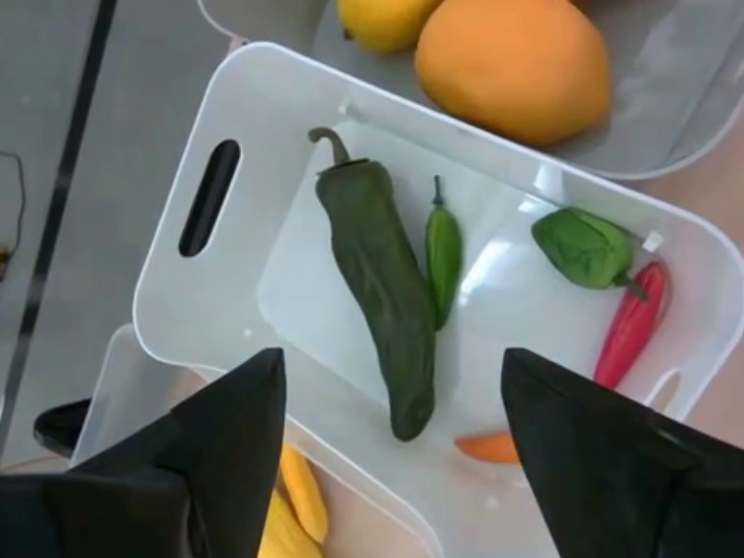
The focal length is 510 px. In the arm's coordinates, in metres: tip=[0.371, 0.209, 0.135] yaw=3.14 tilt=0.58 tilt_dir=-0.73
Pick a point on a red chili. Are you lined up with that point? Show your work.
Red chili: pixel (643, 305)
Where the gripper would land: (500, 333)
Offset right in the picture: about 0.057 m
Offset up in the picture: about 0.013 m
Picture right, in the arm's axes = (cos(yaw), sin(yaw)) = (cos(3.14), sin(3.14)) = (-1.000, 0.002)
Picture up, in the arm's axes = (-sin(yaw), cos(yaw)) = (-0.002, -1.000)
Move = offset right * picture right + offset up * picture up = 0.057 * (-1.000, 0.002) + 0.013 * (-0.002, -1.000) = (-0.057, -0.013) m
Target = tip + move = (0.371, 0.209) + (-0.057, -0.013) = (0.314, 0.196) m
Length of the move = sqrt((-0.057)^2 + (-0.013)^2) = 0.058 m
Lined up (within 0.02 m)? 0.058 >= 0.02, so no
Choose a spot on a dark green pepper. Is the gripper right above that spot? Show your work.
Dark green pepper: pixel (371, 249)
Where the gripper would land: (500, 333)
Offset right in the picture: about -0.048 m
Offset up in the picture: about 0.038 m
Picture right, in the arm's axes = (cos(yaw), sin(yaw)) = (cos(3.14), sin(3.14)) = (-1.000, 0.002)
Picture up, in the arm's axes = (-sin(yaw), cos(yaw)) = (-0.002, -1.000)
Move = offset right * picture right + offset up * picture up = -0.048 * (-1.000, 0.002) + 0.038 * (-0.002, -1.000) = (0.048, -0.038) m
Target = tip + move = (0.371, 0.209) + (0.048, -0.038) = (0.419, 0.171) m
Length of the move = sqrt(0.048^2 + (-0.038)^2) = 0.061 m
Lined up (within 0.02 m)? 0.061 >= 0.02, so no
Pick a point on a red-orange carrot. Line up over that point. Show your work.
Red-orange carrot: pixel (490, 447)
Where the gripper would land: (500, 333)
Offset right in the picture: about -0.005 m
Offset up in the picture: about -0.052 m
Picture right, in the arm's axes = (cos(yaw), sin(yaw)) = (cos(3.14), sin(3.14)) = (-1.000, 0.002)
Picture up, in the arm's axes = (-sin(yaw), cos(yaw)) = (-0.002, -1.000)
Move = offset right * picture right + offset up * picture up = -0.005 * (-1.000, 0.002) + (-0.052) * (-0.002, -1.000) = (0.005, 0.052) m
Target = tip + move = (0.371, 0.209) + (0.005, 0.052) = (0.376, 0.261) m
Length of the move = sqrt(0.005^2 + 0.052^2) = 0.052 m
Already lined up (within 0.02 m)? 0.052 >= 0.02, so no
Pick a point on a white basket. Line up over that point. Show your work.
White basket: pixel (228, 302)
Where the gripper would land: (500, 333)
Offset right in the picture: about -0.133 m
Offset up in the picture: about 0.015 m
Picture right, in the arm's axes = (cos(yaw), sin(yaw)) = (cos(3.14), sin(3.14)) = (-1.000, 0.002)
Picture up, in the arm's axes = (-sin(yaw), cos(yaw)) = (-0.002, -1.000)
Move = offset right * picture right + offset up * picture up = -0.133 * (-1.000, 0.002) + 0.015 * (-0.002, -1.000) = (0.133, -0.015) m
Target = tip + move = (0.371, 0.209) + (0.133, -0.015) = (0.504, 0.194) m
Length of the move = sqrt(0.133^2 + (-0.015)^2) = 0.134 m
Already lined up (within 0.02 m)? 0.134 >= 0.02, so no
